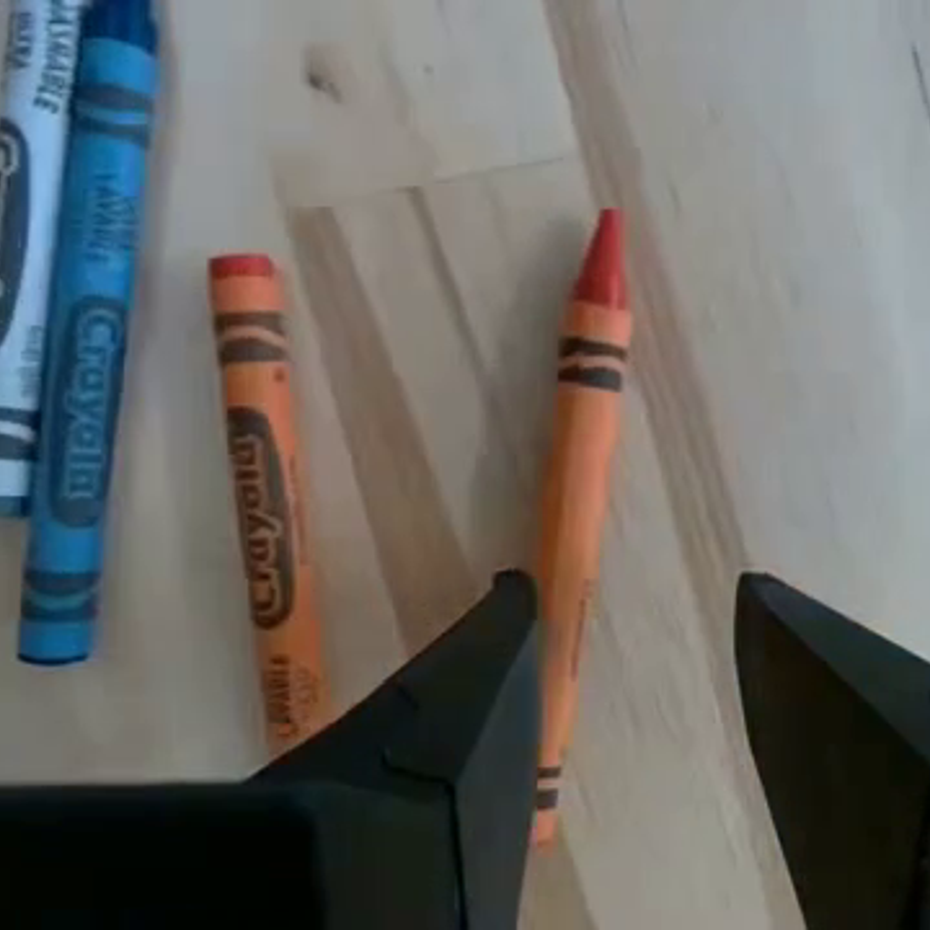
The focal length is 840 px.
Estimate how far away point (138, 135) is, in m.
0.103
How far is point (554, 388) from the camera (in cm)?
12.2
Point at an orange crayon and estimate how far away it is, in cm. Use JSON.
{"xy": [577, 492], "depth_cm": 11.8}
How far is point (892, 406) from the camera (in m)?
0.135
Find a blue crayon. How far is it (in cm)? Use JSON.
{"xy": [81, 365], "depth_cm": 10.2}
